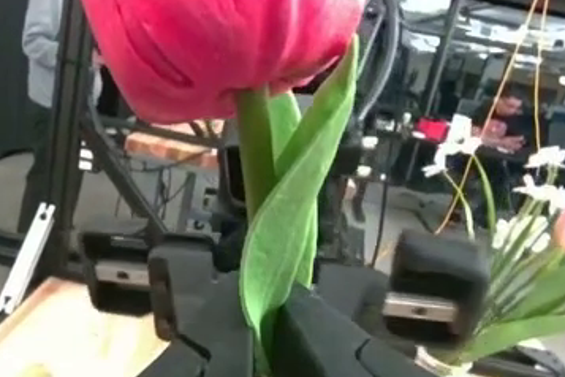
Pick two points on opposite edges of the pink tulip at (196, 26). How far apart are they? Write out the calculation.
Real size ≈ 4.7 cm
Opposite edges: (91, 26), (356, 26)
Size in the image = 356 - 91 = 265 px
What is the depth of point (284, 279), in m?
0.092
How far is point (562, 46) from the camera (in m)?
4.116
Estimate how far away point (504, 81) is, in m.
4.297
